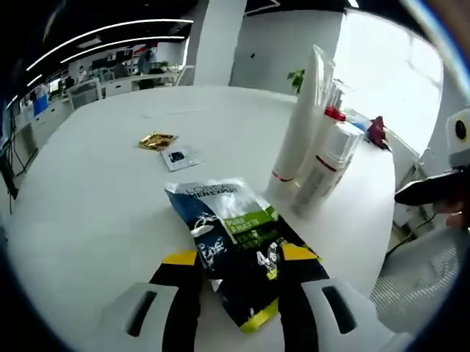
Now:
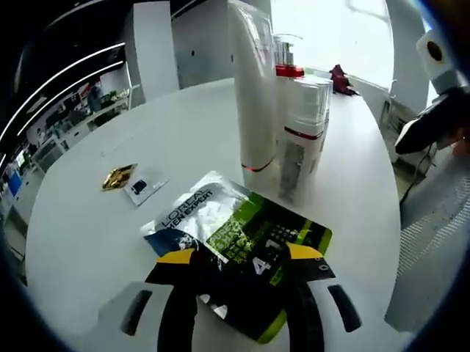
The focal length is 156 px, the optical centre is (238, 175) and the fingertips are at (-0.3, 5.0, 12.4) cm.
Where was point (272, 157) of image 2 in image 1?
[297, 174]
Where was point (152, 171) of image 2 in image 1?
[193, 149]
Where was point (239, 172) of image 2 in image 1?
[264, 179]
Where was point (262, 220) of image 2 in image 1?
[271, 228]
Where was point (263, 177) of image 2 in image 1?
[285, 187]
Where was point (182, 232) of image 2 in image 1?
[203, 203]
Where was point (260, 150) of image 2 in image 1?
[292, 166]
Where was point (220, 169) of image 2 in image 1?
[248, 176]
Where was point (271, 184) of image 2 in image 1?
[289, 195]
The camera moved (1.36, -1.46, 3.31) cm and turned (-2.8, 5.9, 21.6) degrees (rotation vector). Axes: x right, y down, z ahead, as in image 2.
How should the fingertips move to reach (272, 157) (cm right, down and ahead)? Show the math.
In image 1: (297, 174)
Lens distortion: small
With the camera's turn undone = (297, 174) rotated by (2.8, -5.9, -21.6) degrees = (274, 149)
Disparity in y = 149 - 157 = -8 px, too small to triangulate
Depth by eye ~ 14.6 cm
Right of the camera = (x - centre x) * depth / focal length = (272 - 238) * 14.6 / 156 = 3.2 cm
Down from the camera = (y - centre y) * depth / focal length = (157 - 175) * 14.6 / 156 = -1.7 cm
From the fingertips = (right, down, depth) - fingertips = (3.2, -1.7, 14.6) - (-0.3, 5.0, 12.4) = (3.5, -6.7, 2.2) cm
Between the fingers? no
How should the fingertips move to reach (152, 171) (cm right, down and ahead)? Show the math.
In image 1: (193, 149)
Lens distortion: too large to triangulate
Depth by eye ~ 21.8 cm
Right of the camera ~ -13.5 cm
Down from the camera ~ -0.6 cm
From the fingertips = (right, down, depth) - fingertips = (-13.5, -0.6, 21.8) - (-0.3, 5.0, 12.4) = (-13.2, -5.6, 9.4) cm
Between the fingers? no
